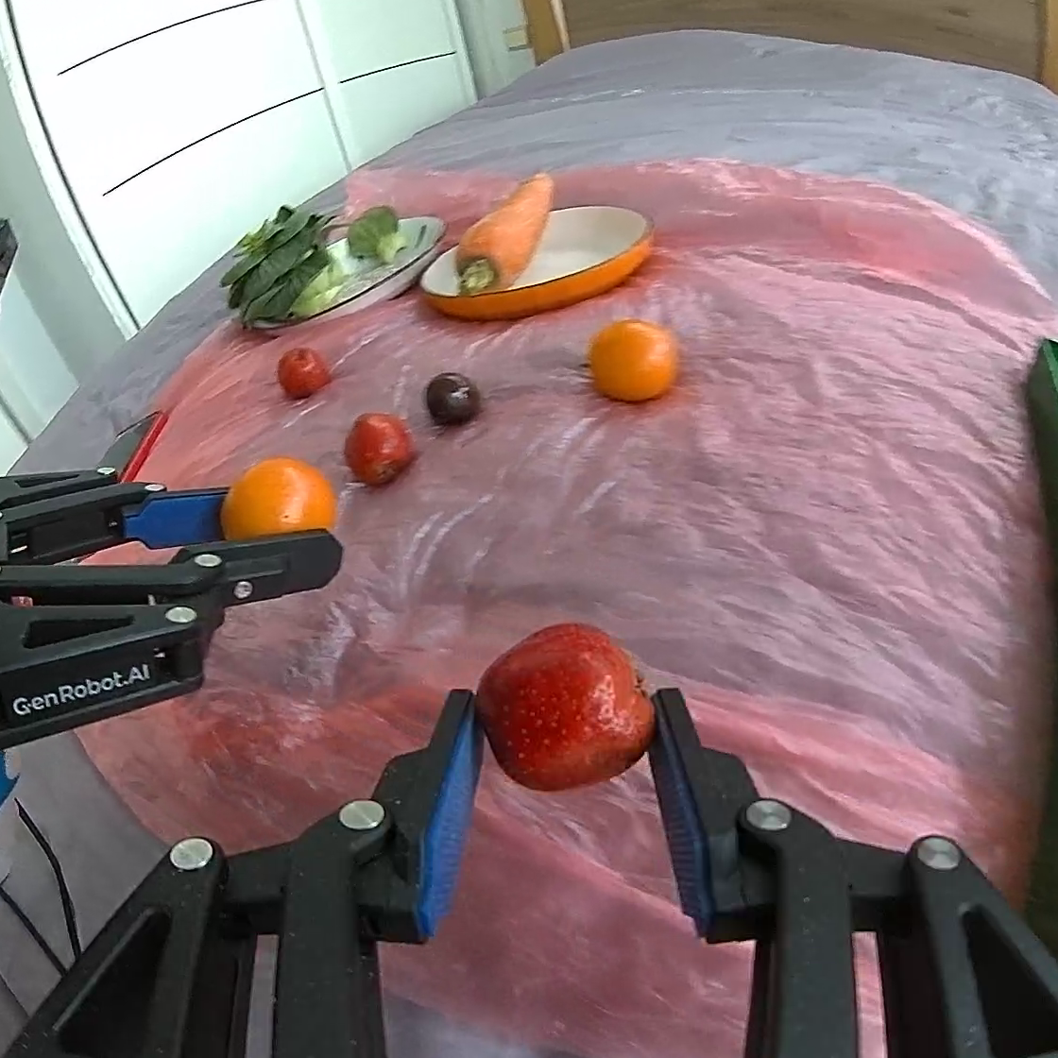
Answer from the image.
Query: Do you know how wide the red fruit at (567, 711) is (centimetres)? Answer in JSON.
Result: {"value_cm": 3.1}
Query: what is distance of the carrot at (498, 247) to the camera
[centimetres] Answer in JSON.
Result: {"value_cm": 34.5}
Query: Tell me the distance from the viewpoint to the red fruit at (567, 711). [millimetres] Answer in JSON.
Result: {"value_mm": 100}
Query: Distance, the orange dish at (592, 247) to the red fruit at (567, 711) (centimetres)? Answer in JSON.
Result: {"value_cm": 37.8}
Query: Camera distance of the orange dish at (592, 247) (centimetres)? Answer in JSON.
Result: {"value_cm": 38.2}
